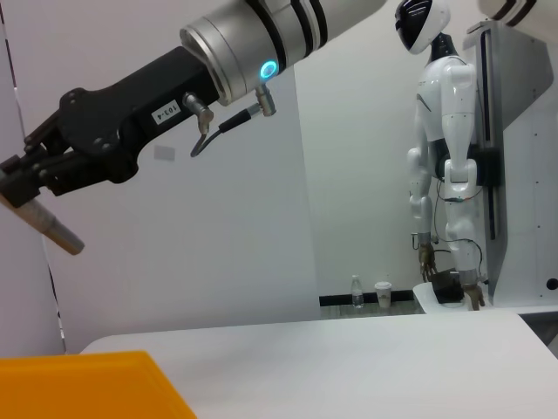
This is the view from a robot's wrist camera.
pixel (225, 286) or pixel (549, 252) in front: pixel (225, 286)
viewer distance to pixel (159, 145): 78 cm
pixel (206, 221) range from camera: 79 cm
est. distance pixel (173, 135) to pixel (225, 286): 24 cm
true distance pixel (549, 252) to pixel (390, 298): 114 cm
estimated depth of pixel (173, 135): 77 cm
